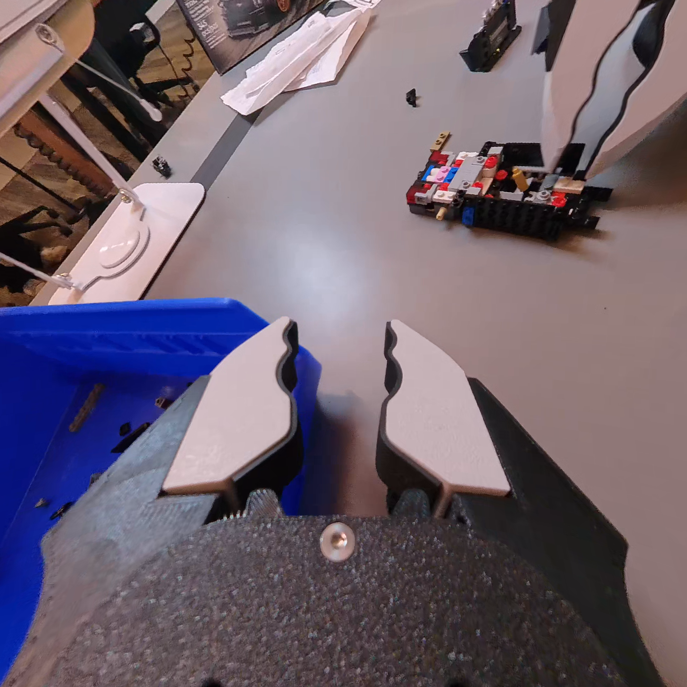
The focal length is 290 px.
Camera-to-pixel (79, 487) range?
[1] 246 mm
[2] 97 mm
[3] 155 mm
1

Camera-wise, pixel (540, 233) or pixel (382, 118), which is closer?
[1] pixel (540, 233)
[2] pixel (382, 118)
1

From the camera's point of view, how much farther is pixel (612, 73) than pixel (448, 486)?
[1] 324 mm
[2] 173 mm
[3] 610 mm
2

